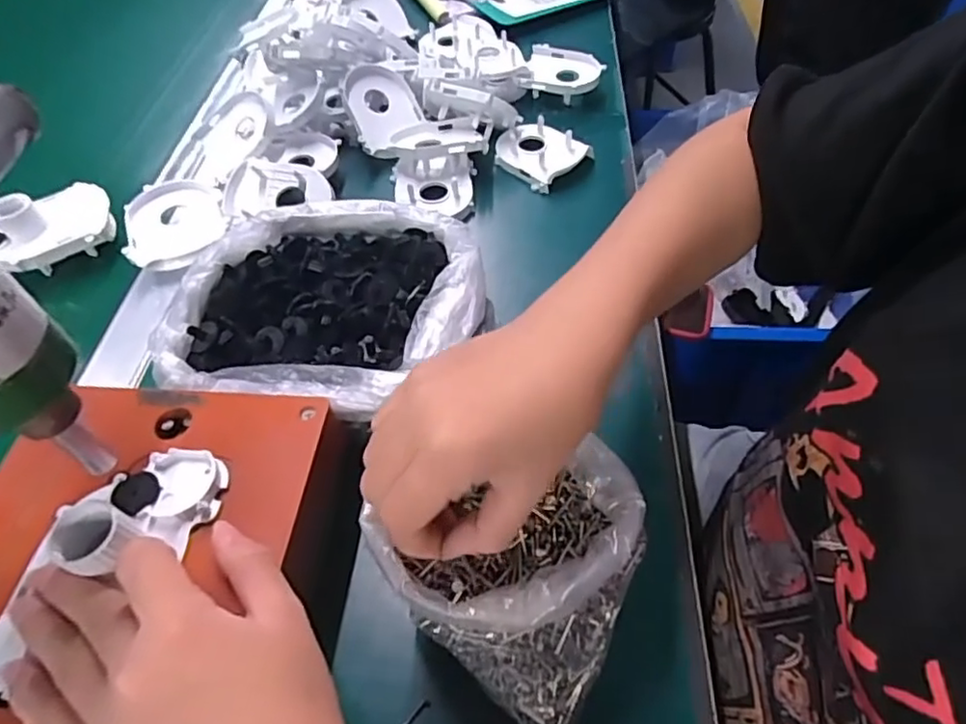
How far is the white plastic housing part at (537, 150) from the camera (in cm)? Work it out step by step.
Endpoints: (507, 130), (569, 173)
Real size ~ 6.7 cm
Size in pixels = sqrt((569 - 507)**2 + (173 - 130)**2) = 75 px
Focal length ~ 620 px
Distance from the camera = focal length * real size / size in pixels = 620 * 6.7 / 75 = 55.4 cm
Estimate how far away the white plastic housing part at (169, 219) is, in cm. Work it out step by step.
Endpoints: (124, 225), (227, 225)
Real size ~ 8.1 cm
Size in pixels = 227 - 124 = 103 px
Distance from the camera = focal length * real size / size in pixels = 620 * 8.1 / 103 = 48.8 cm
